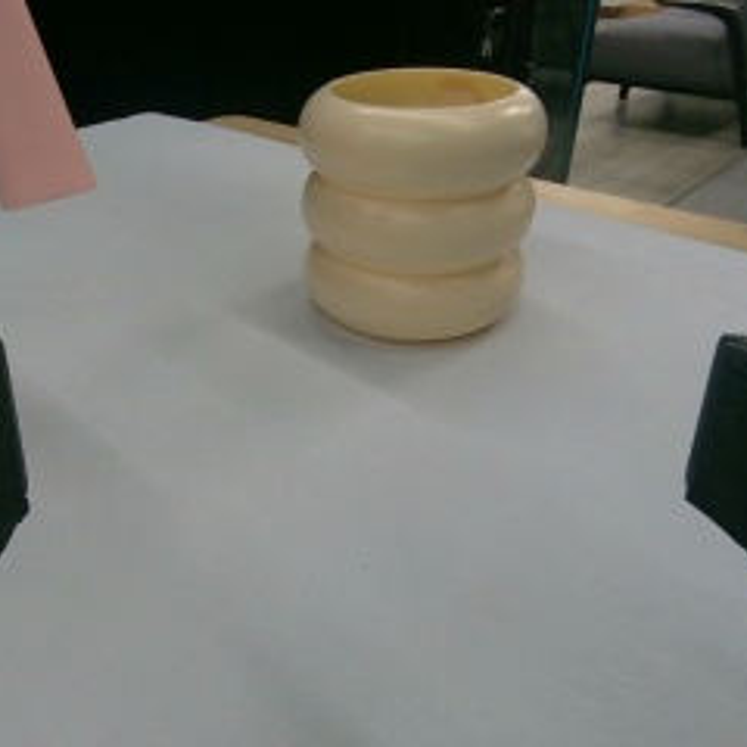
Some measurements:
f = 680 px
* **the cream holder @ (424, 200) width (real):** 10 cm
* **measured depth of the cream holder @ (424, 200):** 27 cm
